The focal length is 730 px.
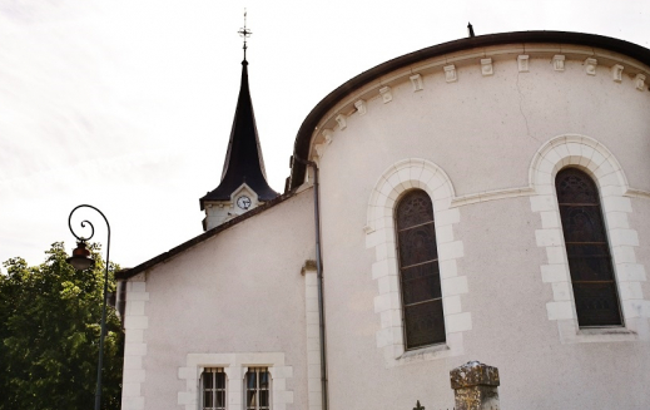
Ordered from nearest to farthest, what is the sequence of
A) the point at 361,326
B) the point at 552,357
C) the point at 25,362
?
the point at 552,357, the point at 361,326, the point at 25,362

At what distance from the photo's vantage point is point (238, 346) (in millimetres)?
13389

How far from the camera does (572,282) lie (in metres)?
10.6

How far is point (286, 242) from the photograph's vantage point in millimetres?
14253

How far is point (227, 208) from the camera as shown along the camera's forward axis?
118 ft

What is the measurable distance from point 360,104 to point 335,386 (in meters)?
4.83

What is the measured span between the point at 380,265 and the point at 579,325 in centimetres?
313

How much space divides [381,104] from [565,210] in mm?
3492

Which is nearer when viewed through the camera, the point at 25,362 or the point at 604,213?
the point at 604,213

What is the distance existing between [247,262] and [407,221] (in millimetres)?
3611

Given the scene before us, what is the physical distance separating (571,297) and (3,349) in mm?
20445

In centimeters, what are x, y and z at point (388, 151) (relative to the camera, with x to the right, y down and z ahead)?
(106, -90, 1217)

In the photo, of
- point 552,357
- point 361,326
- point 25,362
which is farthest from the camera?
point 25,362

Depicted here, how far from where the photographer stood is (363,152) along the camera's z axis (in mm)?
12608

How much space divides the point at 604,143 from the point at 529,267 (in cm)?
243

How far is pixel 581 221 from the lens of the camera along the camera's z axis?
36.3ft

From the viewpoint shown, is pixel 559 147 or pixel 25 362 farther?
pixel 25 362

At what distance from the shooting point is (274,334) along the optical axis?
13.5 meters

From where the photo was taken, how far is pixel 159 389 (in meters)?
12.8

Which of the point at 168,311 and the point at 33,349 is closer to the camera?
the point at 168,311

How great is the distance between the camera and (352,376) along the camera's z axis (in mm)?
12011

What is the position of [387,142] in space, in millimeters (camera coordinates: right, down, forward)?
(1047, -1047, 12216)

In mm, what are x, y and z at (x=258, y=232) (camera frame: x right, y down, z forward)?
(-1286, 532, 14273)
